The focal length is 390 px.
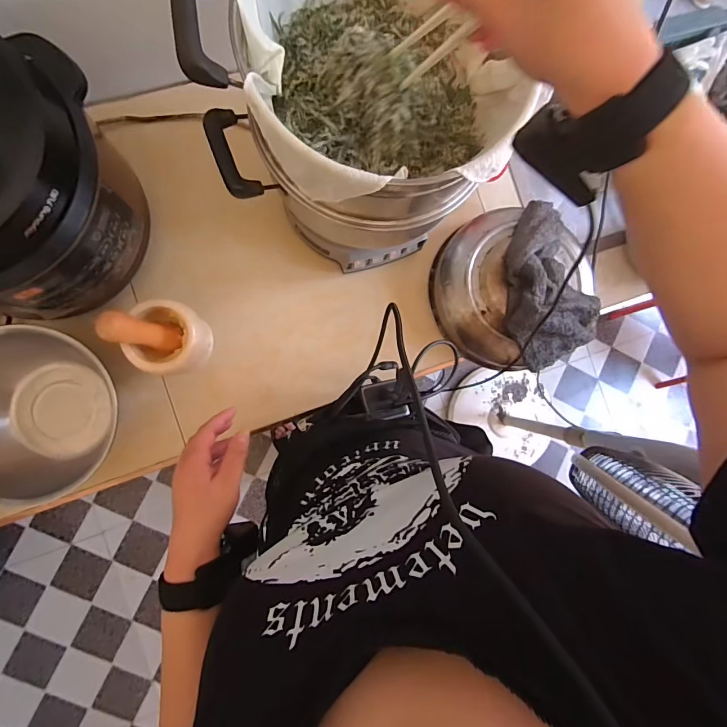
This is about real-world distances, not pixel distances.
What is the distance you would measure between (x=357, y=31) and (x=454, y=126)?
5.48 inches

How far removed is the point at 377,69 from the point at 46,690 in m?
1.731

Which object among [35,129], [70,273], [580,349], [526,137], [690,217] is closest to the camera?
[690,217]

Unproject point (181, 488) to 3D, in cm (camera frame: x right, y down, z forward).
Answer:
(-17.3, 11.8, 37.3)

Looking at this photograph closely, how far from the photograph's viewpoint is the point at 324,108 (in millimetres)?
416

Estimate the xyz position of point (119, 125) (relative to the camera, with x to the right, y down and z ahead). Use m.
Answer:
(-0.384, -0.376, 0.620)

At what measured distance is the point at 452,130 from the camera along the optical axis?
0.453 meters

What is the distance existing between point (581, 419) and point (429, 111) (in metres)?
1.352

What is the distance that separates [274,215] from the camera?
65.7cm

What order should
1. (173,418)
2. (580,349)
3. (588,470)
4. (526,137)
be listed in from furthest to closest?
(580,349) → (173,418) → (588,470) → (526,137)

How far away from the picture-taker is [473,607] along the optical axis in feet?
0.686

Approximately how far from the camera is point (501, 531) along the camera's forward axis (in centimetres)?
23.3

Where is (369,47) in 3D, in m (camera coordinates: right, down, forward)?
(0.006, -0.308, 0.383)

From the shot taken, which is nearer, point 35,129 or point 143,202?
point 35,129

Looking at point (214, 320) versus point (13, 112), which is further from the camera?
point (214, 320)

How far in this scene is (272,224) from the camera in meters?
0.659

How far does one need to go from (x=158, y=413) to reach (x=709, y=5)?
1226mm

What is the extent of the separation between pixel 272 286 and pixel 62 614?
126.9cm

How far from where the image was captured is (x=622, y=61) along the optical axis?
206mm

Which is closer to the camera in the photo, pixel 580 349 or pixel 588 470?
pixel 588 470

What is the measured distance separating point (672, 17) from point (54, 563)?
6.691ft

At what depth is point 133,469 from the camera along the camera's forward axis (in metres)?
0.613

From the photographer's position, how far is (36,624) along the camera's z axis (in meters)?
1.170
